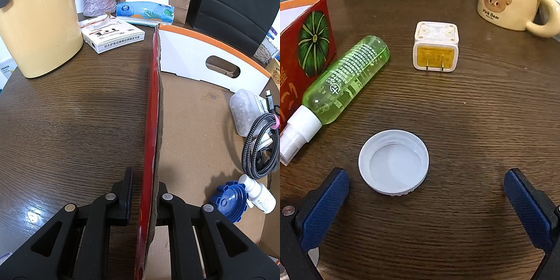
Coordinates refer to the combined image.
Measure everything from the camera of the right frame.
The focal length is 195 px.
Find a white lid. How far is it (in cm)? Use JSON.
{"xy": [393, 161], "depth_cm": 11.8}
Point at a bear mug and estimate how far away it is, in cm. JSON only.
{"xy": [512, 3], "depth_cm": 21.9}
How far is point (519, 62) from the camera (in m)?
0.201
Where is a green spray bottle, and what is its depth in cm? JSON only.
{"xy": [344, 81], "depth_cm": 13.3}
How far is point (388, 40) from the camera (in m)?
0.212
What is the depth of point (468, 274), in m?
0.082
